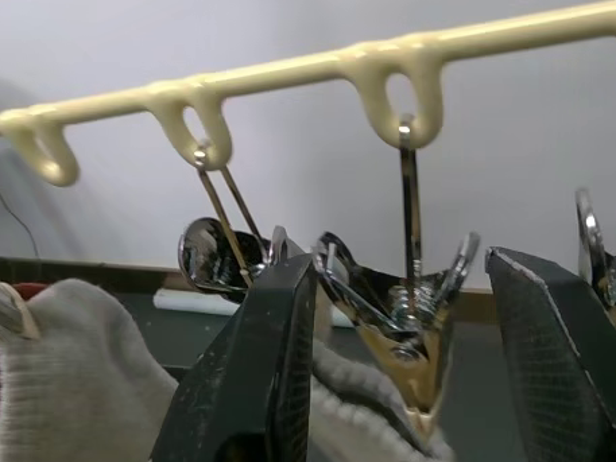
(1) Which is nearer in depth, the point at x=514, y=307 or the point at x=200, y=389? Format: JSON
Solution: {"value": "point at x=200, y=389"}
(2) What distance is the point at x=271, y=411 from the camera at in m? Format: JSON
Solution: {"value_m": 0.064}
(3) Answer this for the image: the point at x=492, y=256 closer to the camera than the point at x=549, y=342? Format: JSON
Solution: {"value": false}
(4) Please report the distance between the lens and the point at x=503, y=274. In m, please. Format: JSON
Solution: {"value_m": 0.098}
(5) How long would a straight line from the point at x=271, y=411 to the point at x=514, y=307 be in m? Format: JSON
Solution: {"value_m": 0.050}
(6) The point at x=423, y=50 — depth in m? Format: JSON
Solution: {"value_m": 0.116}
